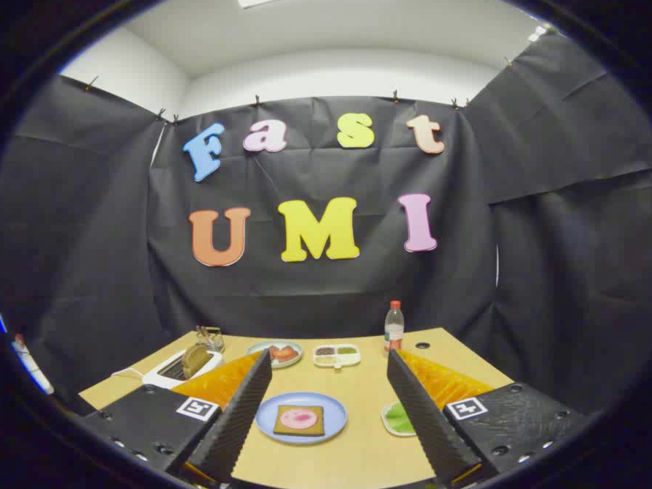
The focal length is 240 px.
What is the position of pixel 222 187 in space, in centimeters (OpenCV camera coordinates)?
(-54.1, -34.1, 110.6)

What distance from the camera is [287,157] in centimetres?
111.2

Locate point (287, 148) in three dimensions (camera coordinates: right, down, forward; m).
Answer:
(-0.202, -0.566, 1.118)

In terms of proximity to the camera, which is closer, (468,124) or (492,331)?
(492,331)

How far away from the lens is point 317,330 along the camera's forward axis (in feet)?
3.417

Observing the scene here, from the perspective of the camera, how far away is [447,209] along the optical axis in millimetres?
1059

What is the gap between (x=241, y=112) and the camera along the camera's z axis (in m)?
1.136

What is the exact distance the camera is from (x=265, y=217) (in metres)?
1.098

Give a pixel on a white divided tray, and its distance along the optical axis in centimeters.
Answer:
(336, 355), 72.7 centimeters

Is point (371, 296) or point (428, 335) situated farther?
point (371, 296)

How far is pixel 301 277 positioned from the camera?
42.29 inches

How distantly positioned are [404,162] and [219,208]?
0.970 meters

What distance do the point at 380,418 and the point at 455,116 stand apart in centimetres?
164.3

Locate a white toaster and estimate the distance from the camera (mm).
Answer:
(174,371), 340 mm

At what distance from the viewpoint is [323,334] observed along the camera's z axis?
104.0 centimetres

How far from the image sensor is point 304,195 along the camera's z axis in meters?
1.101

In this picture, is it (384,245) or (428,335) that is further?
(384,245)

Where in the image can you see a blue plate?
(335, 417)

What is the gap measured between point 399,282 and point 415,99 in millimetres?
1254

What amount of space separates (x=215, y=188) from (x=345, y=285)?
34.10 inches

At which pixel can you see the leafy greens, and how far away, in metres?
(399, 417), 0.358 metres

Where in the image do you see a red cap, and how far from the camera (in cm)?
(396, 304), 69.7 cm
